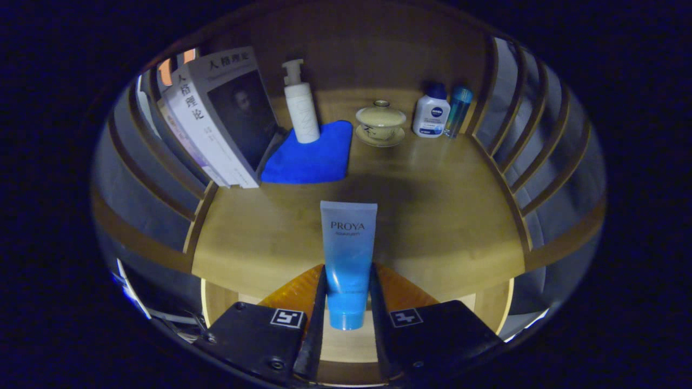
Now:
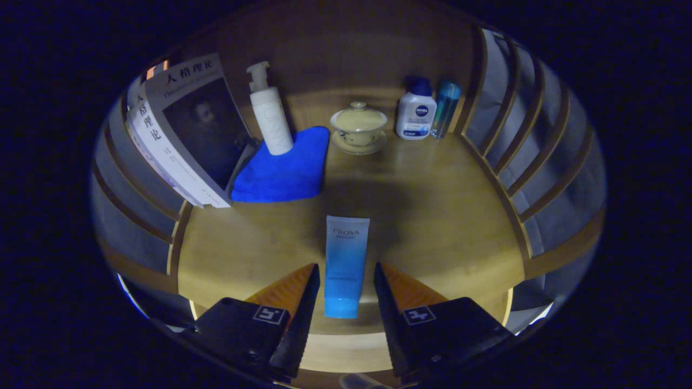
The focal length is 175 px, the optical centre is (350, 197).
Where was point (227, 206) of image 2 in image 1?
[255, 186]
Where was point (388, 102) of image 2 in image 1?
[407, 103]
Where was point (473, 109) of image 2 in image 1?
[483, 113]
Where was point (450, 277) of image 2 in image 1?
[456, 259]
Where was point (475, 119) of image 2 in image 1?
[485, 122]
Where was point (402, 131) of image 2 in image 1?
[418, 129]
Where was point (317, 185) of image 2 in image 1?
[343, 170]
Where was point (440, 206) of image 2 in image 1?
[449, 196]
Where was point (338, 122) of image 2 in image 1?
[363, 117]
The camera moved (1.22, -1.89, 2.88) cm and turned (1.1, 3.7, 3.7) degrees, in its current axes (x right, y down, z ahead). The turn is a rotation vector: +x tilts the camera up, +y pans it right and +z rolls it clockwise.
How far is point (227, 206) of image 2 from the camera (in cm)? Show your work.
Match in image 1: (255, 186)
Lens distortion: too large to triangulate
Depth ≈ 21.1 cm
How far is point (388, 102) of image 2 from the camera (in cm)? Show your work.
Match in image 1: (407, 103)
Lens distortion: too large to triangulate
Depth ≈ 24.7 cm
